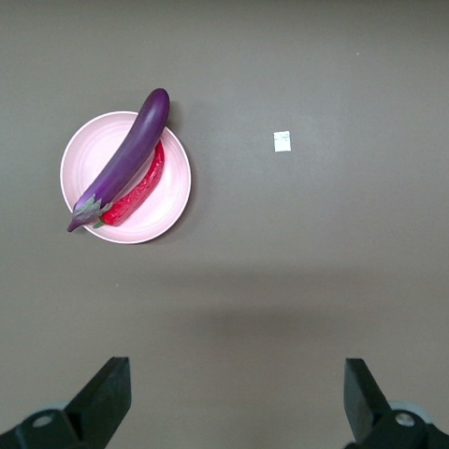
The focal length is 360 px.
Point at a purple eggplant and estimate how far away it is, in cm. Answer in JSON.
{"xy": [129, 158], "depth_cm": 50.7}
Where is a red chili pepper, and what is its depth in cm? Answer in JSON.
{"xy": [131, 201], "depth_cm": 55.0}
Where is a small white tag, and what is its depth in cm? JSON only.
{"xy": [281, 137], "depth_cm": 56.2}
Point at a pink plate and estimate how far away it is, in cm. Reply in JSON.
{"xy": [94, 144], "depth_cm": 56.1}
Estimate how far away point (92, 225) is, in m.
0.562
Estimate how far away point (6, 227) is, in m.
0.582
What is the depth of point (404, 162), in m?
0.562
